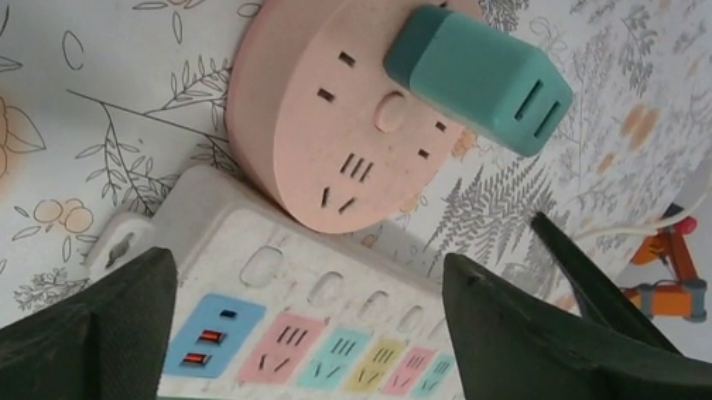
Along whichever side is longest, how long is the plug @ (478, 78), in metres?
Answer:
Approx. 0.058 metres
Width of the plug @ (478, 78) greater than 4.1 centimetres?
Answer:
No
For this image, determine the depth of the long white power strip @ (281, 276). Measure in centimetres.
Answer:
Approx. 20.1 centimetres
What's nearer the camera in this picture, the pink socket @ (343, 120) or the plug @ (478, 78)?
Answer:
The plug
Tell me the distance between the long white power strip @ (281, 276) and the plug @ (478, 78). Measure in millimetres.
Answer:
Approx. 96 millimetres
